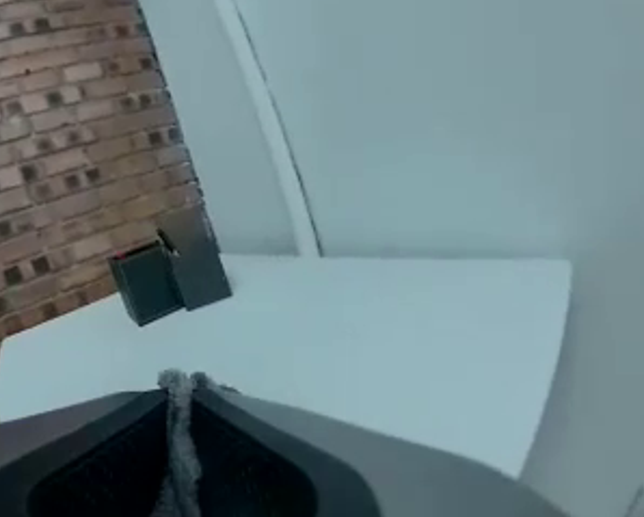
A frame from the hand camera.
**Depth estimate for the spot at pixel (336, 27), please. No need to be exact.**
44 centimetres.

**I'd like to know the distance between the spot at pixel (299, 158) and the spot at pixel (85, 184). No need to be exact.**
53 centimetres.

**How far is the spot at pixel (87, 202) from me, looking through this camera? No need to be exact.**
65 centimetres.

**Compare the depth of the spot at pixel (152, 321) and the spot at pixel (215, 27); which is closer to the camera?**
The spot at pixel (152, 321).

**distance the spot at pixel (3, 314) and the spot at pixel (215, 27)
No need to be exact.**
83 centimetres.

